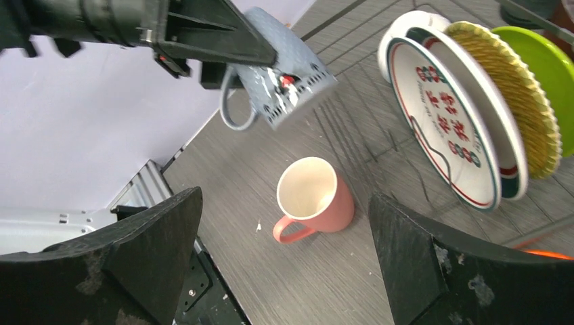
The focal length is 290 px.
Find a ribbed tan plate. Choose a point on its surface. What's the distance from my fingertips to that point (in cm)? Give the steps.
Where the fingertips would meet: pixel (282, 196), depth ≈ 14.9 cm
Ribbed tan plate: pixel (509, 72), depth ≈ 23.4 cm
Forward = object depth − fingertip depth = 23.4 − 14.9 = 8.5 cm
Right of the fingertips ≈ 18.1 cm
Down from the fingertips ≈ -9.0 cm
Distance = √(forward² + right² + down²) = √(8.5² + 18.1² + (-9.0)²) = 21.9 cm
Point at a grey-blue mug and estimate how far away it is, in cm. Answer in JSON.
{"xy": [288, 87], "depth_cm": 22.2}
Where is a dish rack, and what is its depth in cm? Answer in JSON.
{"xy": [385, 165], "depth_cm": 43.3}
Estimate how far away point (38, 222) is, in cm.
36.4
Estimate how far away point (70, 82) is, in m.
0.573
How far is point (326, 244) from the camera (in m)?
0.422
